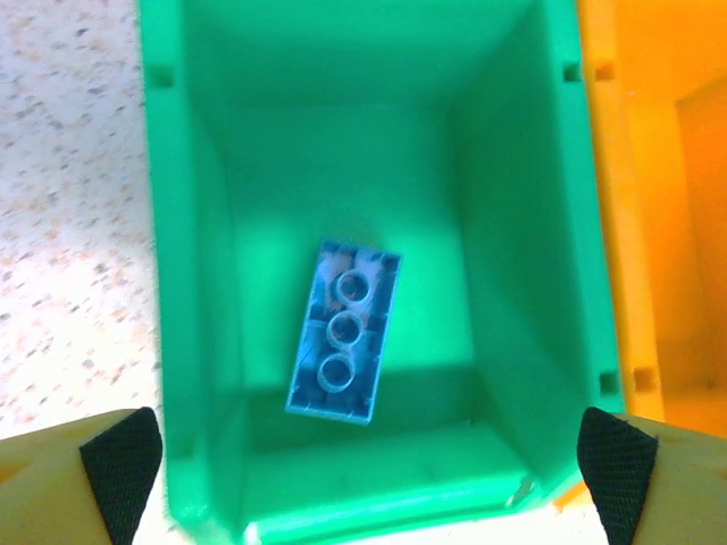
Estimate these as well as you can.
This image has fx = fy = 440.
### Find the depth of the green bin at (193, 284). Give it in cm. Number only.
10.5

### What is the distance between the camera and the spot at pixel (50, 41) (cm)? Number only.
17.7

### Which is at a greater distance from the camera, the spot at pixel (453, 270) or the spot at pixel (161, 120)?
spot at pixel (453, 270)

### For the spot at pixel (568, 101) and the spot at pixel (144, 296), whose distance to the camera is larger?
spot at pixel (144, 296)

### For this image, determine the depth of the spot at pixel (609, 399). Give it in cm. Number only.
12.1

### Find the distance between the green bin at (193, 284) and the spot at pixel (609, 399). Give it in cm. Number only.
11.4

### Is the spot at pixel (155, 58) at less than 20 cm from the camera?
Yep

